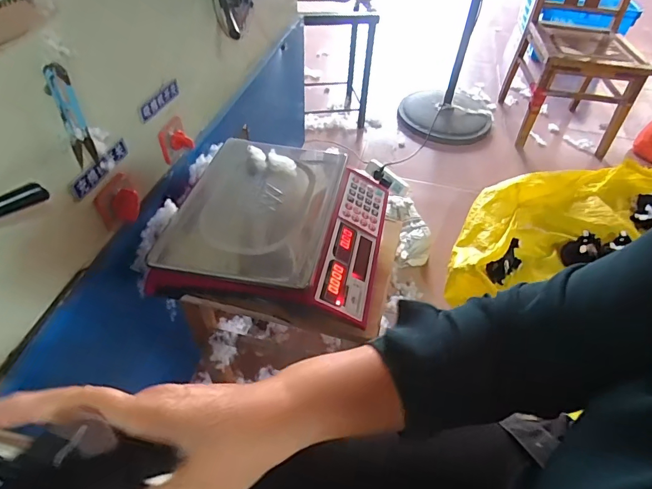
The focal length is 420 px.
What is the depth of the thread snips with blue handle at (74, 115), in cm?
45.3
